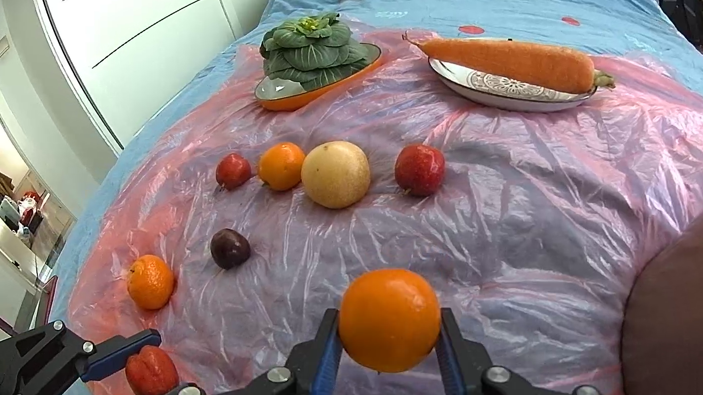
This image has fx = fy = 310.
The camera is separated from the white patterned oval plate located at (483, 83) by 280 mm.
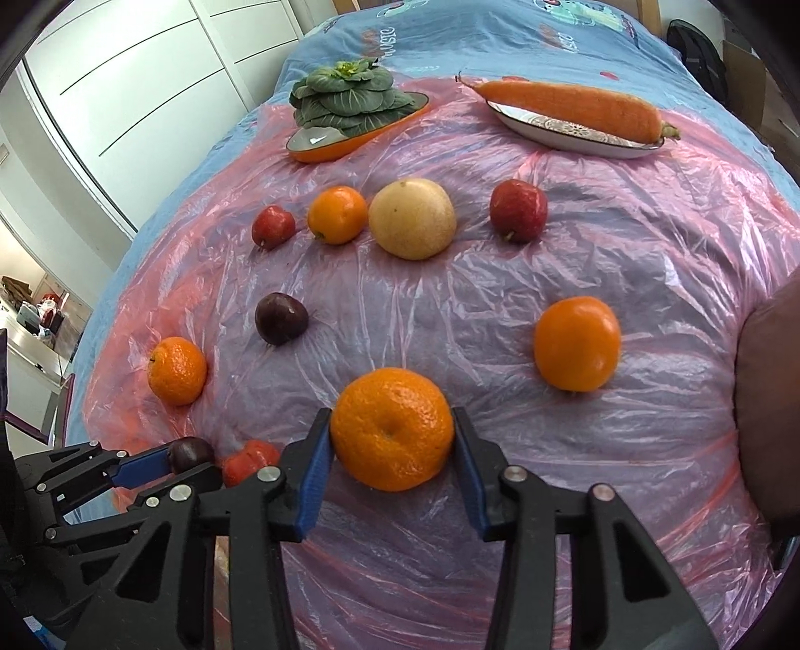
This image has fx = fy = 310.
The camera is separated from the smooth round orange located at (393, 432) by 95 mm.
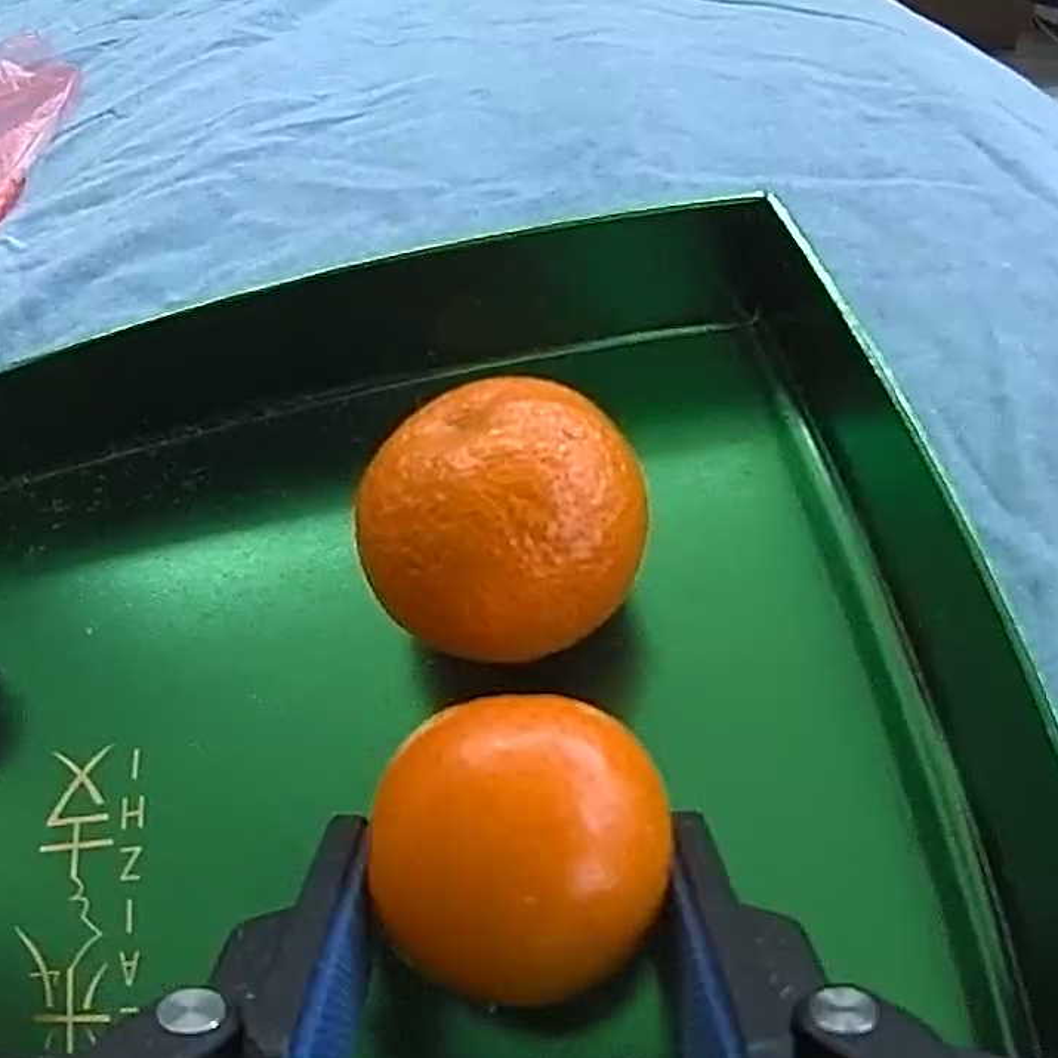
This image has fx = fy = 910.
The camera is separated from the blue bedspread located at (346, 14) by 333 mm.
